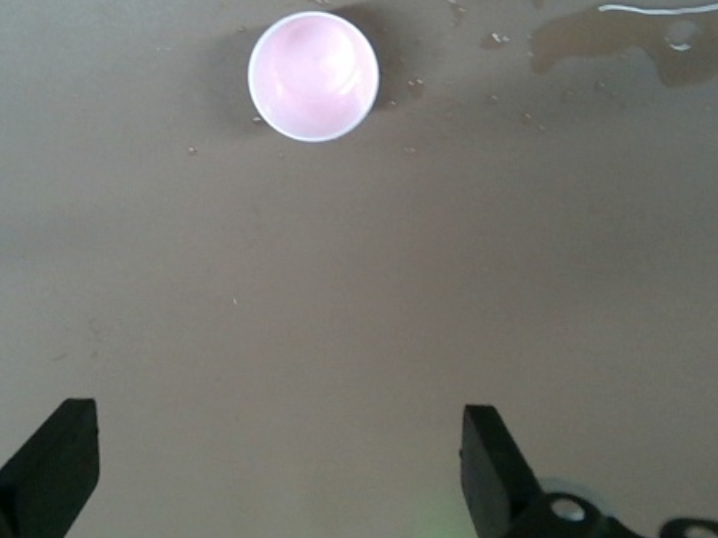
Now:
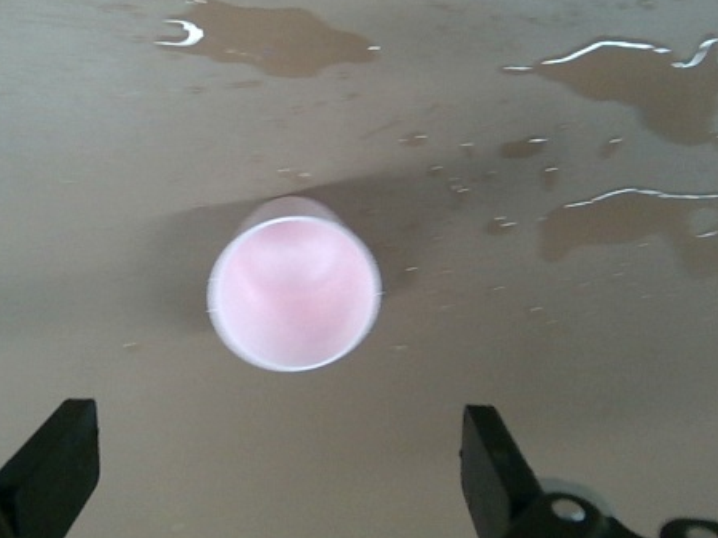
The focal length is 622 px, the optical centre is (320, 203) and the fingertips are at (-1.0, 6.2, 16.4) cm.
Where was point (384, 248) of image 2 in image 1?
[393, 63]
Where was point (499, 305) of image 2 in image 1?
[494, 113]
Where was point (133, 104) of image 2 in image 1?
out of view
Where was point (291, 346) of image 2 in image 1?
[313, 128]
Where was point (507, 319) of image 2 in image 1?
[502, 125]
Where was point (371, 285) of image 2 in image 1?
[381, 92]
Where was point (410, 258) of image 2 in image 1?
[416, 72]
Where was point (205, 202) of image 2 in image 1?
[246, 26]
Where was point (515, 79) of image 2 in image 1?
out of view
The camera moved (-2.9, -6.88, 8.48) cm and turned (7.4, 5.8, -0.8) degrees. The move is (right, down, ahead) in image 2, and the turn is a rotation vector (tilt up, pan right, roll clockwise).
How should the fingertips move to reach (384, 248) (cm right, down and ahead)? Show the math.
Match in image 1: (393, 63)
Lens distortion: small
With the camera's turn undone = (393, 63) rotated by (-7.4, -5.8, 0.8) degrees = (330, 147)
Parallax in y = 147 - 248 = -101 px
Pixels from centre = 147 - 203 = -56 px
Depth = (focal length * move down - pixels from centre * move ahead) / parallax = (622 * (-6.88) - (-56) * 8.48) / (-101) = (-4279.36 - (-474.88)) / (-101) = -3804.48 / (-101) = 37.7 cm
Right of the camera = (x - centre x) * depth / focal length = (384 - 320) * 37.7 / 622 = 3.9 cm
Down from the camera = (y - centre y) * depth / focal length = (248 - 203) * 37.7 / 622 = 2.7 cm
Offset = (right, down, depth) - fingertips = (3.9, 2.7, 37.7) - (-1.0, 6.2, 16.4) = (4.9, -3.5, 21.3) cm
Between the fingers? no
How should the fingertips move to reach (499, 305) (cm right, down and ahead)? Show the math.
Match in image 1: (494, 113)
Lens distortion: small
With the camera's turn undone = (494, 113) rotated by (-7.4, -5.8, 0.8) degrees = (427, 197)
Parallax in y = 197 - 305 = -108 px
Pixels from centre = 197 - 203 = -6 px
Depth = (focal length * move down - pixels from centre * move ahead) / parallax = (622 * (-6.88) - (-6) * 8.48) / (-108) = (-4279.36 - (-50.88)) / (-108) = -4228.48 / (-108) = 39.2 cm
Right of the camera = (x - centre x) * depth / focal length = (499 - 320) * 39.2 / 622 = 11.3 cm
Down from the camera = (y - centre y) * depth / focal length = (305 - 203) * 39.2 / 622 = 6.4 cm
Offset = (right, down, depth) - fingertips = (11.3, 6.4, 39.2) - (-1.0, 6.2, 16.4) = (12.3, 0.2, 22.8) cm
Between the fingers? no
